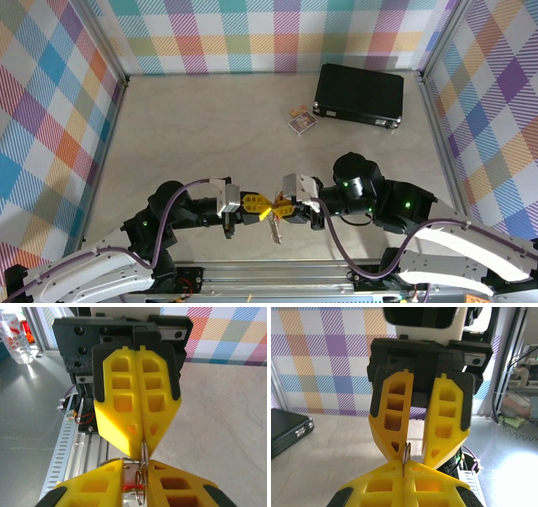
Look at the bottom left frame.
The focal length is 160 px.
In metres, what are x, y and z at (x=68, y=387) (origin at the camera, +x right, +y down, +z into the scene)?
(-0.213, -0.067, 0.549)

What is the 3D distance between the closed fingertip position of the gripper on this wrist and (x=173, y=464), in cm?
34.6

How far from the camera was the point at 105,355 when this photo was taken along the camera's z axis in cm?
9.7

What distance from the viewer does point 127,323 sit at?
11.4 centimetres

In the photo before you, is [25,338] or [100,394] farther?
[25,338]

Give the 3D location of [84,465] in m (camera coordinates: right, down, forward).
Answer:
(-0.112, 0.137, 0.389)

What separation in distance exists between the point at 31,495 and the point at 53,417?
0.20 m

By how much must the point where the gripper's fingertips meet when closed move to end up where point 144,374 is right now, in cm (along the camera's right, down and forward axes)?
(0.6, -5.4, 0.2)

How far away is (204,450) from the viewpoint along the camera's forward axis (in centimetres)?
43.6

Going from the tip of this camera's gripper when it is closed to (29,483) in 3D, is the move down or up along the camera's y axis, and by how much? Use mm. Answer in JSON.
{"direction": "down", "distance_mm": 131}

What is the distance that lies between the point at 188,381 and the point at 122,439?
23.07 inches

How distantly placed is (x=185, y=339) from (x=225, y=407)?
0.49 metres

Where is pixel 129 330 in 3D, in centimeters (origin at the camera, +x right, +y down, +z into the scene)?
(-0.1, -5.4, 11.4)

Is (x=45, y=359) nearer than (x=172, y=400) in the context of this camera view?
No

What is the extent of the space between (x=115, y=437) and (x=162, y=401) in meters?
0.03

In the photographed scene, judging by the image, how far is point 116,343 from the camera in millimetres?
106

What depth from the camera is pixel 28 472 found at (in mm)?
369

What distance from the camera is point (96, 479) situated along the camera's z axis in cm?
7.2

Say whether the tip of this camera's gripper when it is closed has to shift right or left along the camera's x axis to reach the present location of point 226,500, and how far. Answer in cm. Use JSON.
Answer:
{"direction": "right", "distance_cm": 3.1}

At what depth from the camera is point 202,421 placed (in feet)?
1.63

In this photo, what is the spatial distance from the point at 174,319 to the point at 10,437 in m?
0.47

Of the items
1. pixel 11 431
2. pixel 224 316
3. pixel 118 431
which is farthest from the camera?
pixel 224 316

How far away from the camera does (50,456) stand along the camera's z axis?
1.297 ft

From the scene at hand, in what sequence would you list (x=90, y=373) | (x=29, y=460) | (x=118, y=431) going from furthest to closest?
1. (x=29, y=460)
2. (x=90, y=373)
3. (x=118, y=431)

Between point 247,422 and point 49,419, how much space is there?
1.967 feet

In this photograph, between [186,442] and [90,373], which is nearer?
[90,373]

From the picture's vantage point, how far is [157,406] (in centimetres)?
9.6
